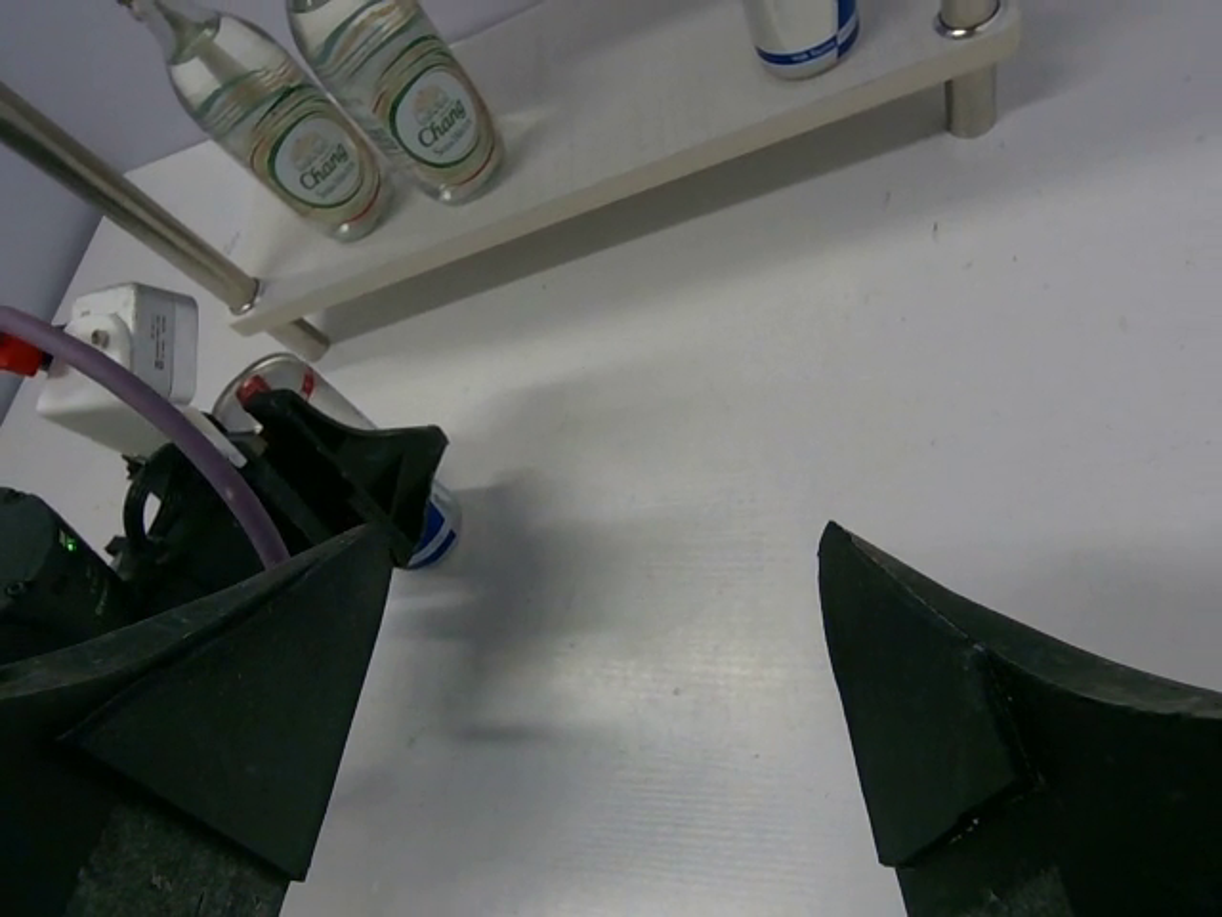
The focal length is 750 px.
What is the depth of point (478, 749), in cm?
36.8
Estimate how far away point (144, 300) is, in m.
0.262
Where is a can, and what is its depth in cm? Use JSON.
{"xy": [804, 37], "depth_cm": 36.2}
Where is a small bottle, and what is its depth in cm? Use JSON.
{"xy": [375, 52], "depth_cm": 36.8}
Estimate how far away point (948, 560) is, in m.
0.318
